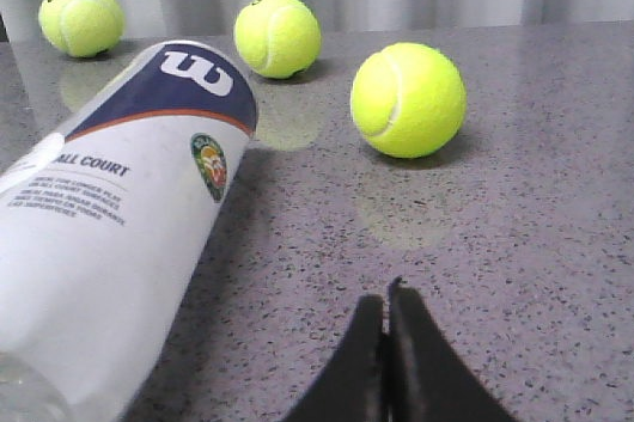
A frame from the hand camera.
Input: What lateral offset do the fingertips have to make up to be aligned with the can seen at [114, 262], in centimeters?
Output: Left by 8.0 cm
Input: How far is the can seen at [114, 262] in front of your fingers, counting only the gripper's forward direction, in centimeters?
Output: About 5.4 cm
